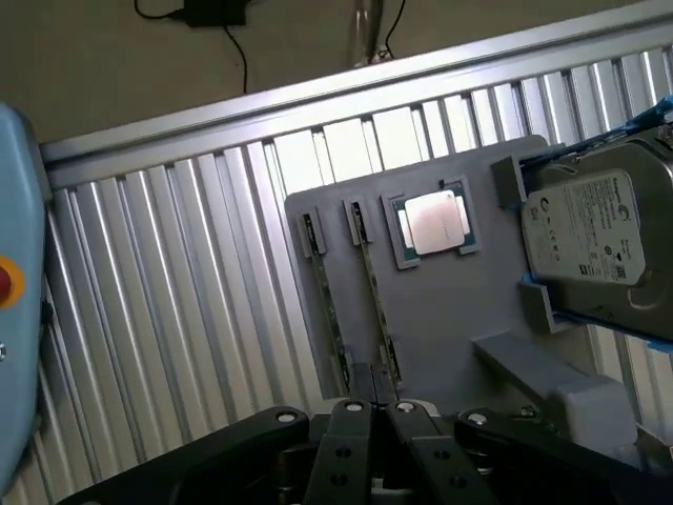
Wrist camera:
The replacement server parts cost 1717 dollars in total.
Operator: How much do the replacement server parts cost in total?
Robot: The replacement server parts cost 1717 dollars in total.
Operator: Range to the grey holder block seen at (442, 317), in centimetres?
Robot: 32.1
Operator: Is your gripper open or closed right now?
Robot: Your question's answer is that my gripper is closed.
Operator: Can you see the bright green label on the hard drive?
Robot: The label is white, not green.
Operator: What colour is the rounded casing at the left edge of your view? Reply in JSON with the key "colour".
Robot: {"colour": "light blue"}
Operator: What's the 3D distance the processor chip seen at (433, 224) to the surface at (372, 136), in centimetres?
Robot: 8.7
